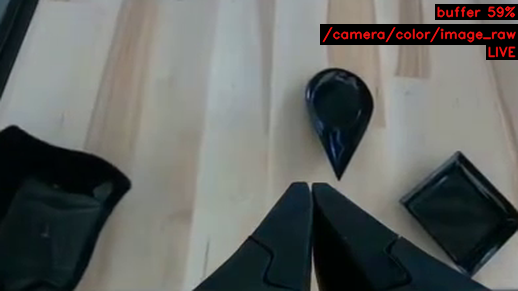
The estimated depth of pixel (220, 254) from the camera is 26.7 centimeters.
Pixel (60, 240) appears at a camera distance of 26.3 centimeters.
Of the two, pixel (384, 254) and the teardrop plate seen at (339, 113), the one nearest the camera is pixel (384, 254).
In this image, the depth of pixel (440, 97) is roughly 33.0 centimeters.
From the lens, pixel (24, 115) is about 29.7 centimeters away.
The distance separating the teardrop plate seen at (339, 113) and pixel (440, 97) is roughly 9.2 centimeters.
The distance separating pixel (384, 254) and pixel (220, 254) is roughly 20.9 centimeters.
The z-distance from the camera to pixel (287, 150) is 30.0 centimeters.
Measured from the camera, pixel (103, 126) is 29.8 centimeters away.
